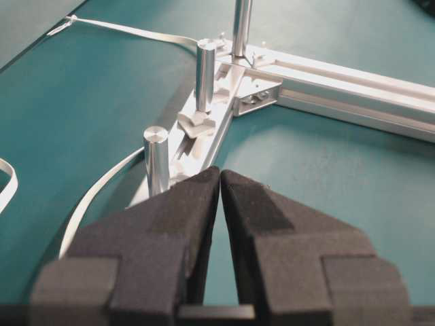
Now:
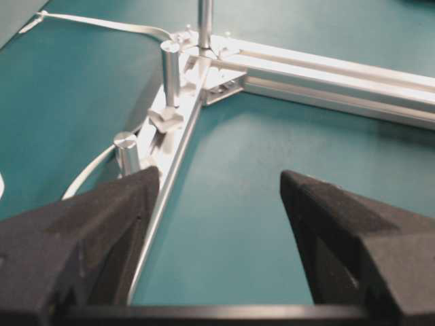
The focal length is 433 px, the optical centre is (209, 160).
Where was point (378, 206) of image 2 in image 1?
on the gripper
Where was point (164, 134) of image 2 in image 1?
[194, 139]
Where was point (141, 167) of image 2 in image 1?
[169, 171]
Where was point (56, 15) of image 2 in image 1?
[86, 20]
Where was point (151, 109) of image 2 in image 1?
[181, 113]
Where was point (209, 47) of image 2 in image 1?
[243, 56]
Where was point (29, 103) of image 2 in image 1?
[51, 104]
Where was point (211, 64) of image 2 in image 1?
[244, 73]
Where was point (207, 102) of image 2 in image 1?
[239, 112]
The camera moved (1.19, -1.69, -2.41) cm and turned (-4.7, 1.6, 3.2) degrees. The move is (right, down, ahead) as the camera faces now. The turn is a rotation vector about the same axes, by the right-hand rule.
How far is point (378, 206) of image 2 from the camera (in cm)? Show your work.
Same point in image 1: it moves with the camera, so can't triangulate
Depth ≈ 11.2 cm
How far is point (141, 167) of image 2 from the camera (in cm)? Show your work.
Same point in image 1: (169, 171)
Lens distortion: small
With the camera's turn undone = (169, 171) rotated by (4.7, -1.6, -3.2) degrees = (156, 138)
Shift in y = 138 - 167 = -29 px
Pixels from centre = 138 - 160 = -22 px
Depth = (focal length · move down - pixels from centre · move ahead) / shift = (433 · (-1.69) - (-22) · (-2.41)) / (-29) = (-731.77 - 53.02) / (-29) = -784.79 / (-29) = 27.1 cm
